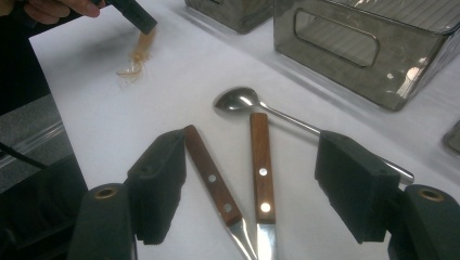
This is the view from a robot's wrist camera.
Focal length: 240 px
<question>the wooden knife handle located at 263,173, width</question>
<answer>I'd estimate 0.013 m.</answer>
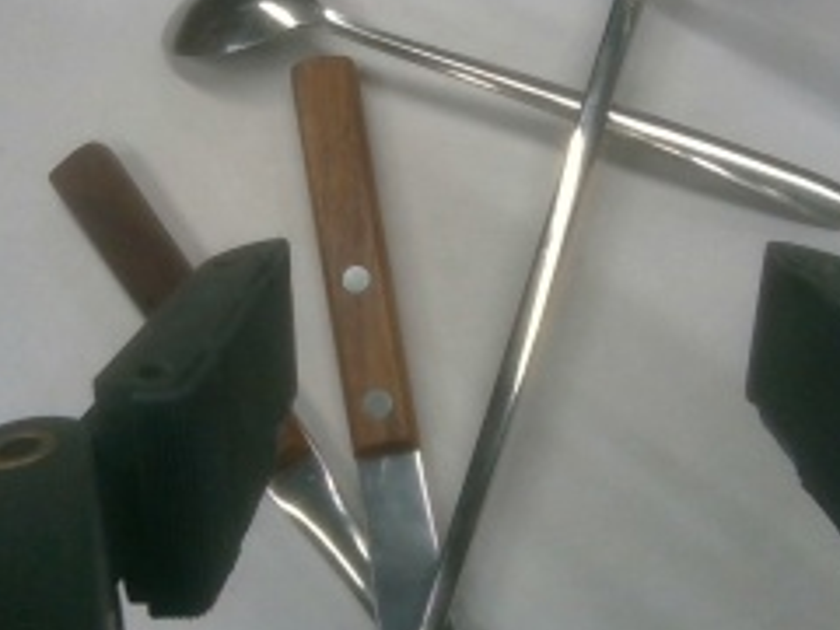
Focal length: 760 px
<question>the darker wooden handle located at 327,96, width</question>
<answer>I'd estimate 0.013 m.</answer>
